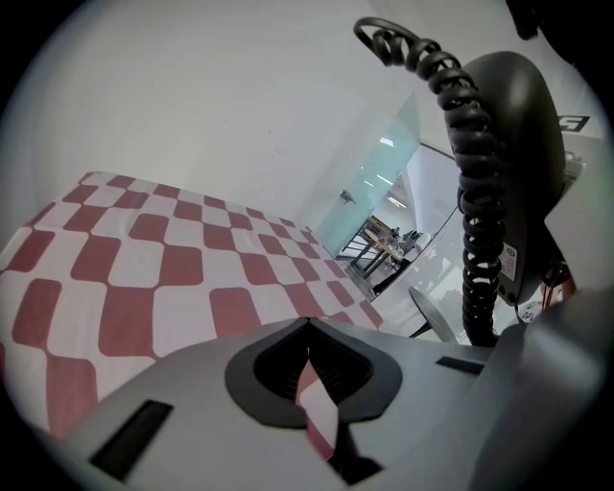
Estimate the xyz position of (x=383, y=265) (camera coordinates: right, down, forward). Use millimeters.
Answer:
(1814, 424, 3164)

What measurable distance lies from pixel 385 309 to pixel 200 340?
2177mm

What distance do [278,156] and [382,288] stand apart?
2.201 metres

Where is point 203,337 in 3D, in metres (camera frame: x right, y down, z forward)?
(-0.120, 0.106, 0.133)

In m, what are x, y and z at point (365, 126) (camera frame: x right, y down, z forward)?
(0.519, -1.070, 1.006)

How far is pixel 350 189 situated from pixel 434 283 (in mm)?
1503

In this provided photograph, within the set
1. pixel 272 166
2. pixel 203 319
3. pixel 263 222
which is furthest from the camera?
pixel 272 166

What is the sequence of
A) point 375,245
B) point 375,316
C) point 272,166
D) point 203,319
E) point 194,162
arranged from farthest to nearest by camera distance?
point 375,245, point 272,166, point 194,162, point 375,316, point 203,319

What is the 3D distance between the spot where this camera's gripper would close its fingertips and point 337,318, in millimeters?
213

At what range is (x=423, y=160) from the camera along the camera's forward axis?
169.3 cm

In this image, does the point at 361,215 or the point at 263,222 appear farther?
the point at 361,215

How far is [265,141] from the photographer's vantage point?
78.7 centimetres

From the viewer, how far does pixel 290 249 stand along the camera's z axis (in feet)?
1.363

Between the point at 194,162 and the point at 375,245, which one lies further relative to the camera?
the point at 375,245

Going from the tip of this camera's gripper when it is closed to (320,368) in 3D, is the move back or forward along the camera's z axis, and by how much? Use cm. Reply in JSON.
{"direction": "back", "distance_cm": 2.2}

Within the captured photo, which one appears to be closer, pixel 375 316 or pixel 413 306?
pixel 375 316

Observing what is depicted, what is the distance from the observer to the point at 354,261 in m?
3.157

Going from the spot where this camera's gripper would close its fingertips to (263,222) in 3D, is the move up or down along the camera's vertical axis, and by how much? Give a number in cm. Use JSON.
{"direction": "up", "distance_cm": 13.6}

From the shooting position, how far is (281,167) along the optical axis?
967 mm

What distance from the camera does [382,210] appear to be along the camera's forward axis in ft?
9.670

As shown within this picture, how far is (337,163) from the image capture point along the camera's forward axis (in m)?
1.175

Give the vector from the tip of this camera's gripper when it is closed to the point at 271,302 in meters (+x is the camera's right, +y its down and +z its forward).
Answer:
(-0.066, 0.041, 0.125)

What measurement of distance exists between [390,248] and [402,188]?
1.402 metres

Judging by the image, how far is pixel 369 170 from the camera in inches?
54.19

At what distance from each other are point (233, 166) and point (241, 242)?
75.8 centimetres

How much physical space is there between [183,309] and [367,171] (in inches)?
67.98

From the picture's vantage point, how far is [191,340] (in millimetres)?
120
